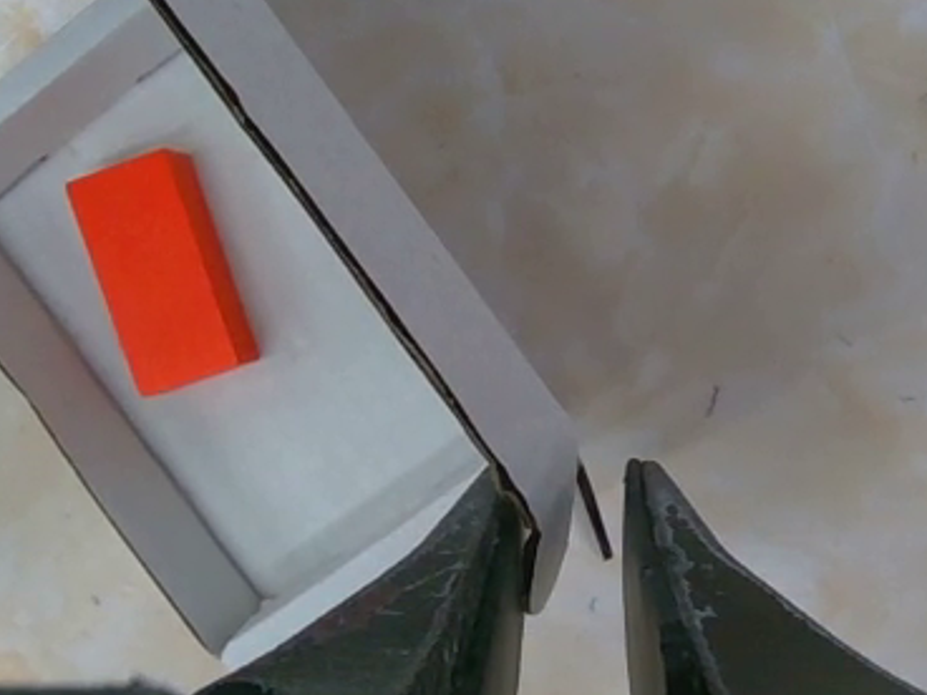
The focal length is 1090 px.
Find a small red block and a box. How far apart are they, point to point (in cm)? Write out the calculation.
Small red block: pixel (137, 202), depth ≈ 23.6 cm
Box: pixel (270, 479), depth ≈ 25.3 cm
Gap in the image plane ≈ 6.7 cm
Depth gap = 25.3 - 23.6 = 1.7 cm
Distance = sqrt(gap in the image plane^2 + depth gap^2) = sqrt(6.7^2 + 1.7^2) = 6.9 cm
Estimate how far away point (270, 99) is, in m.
0.14
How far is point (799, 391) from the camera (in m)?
0.25
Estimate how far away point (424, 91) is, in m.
0.25
